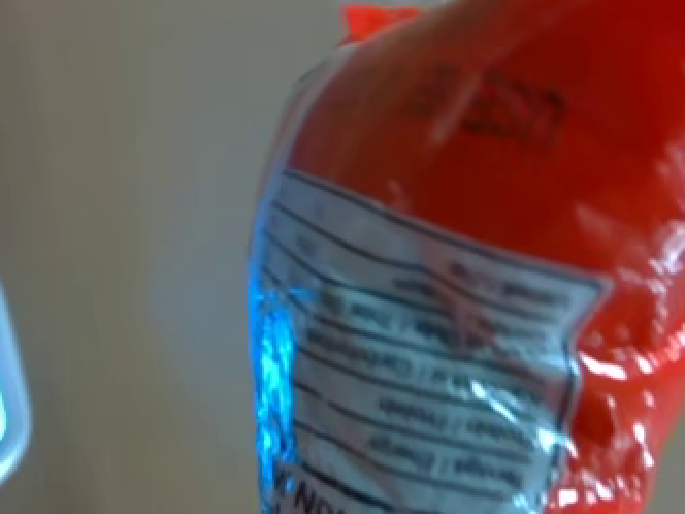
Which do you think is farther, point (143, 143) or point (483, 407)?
point (143, 143)

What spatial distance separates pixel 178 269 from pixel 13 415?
0.082 m

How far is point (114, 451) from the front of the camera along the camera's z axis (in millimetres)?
297

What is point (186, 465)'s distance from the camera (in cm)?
29.7

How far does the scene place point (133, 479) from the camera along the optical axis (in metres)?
0.298

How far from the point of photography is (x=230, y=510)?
11.73 inches

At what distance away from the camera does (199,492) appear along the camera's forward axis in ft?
0.976

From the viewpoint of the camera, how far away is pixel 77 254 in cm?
29.2

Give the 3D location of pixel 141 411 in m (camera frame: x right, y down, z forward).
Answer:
(-0.086, 0.067, 0.296)

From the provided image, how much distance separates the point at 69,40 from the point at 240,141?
0.079 metres

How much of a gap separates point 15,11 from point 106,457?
0.619 feet

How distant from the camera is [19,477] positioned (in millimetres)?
300

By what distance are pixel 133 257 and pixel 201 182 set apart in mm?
43

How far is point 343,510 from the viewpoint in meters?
0.064

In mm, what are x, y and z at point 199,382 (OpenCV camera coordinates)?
(-61, 55, 294)

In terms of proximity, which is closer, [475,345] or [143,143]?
[475,345]

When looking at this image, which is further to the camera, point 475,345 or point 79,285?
point 79,285

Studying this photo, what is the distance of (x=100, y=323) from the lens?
0.293 meters

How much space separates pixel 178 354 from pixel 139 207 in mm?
64

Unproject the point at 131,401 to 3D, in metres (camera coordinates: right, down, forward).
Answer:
(-0.090, 0.063, 0.296)

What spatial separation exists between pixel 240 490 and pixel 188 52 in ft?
0.616
